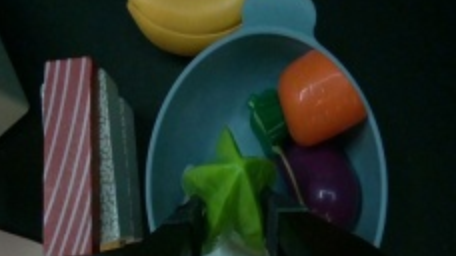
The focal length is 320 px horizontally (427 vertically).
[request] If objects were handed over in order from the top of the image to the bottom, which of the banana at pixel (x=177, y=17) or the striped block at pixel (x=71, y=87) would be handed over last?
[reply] the striped block
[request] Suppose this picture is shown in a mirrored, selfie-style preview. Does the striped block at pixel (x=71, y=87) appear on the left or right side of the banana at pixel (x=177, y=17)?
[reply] right
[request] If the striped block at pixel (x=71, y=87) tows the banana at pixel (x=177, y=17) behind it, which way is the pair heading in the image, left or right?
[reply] left
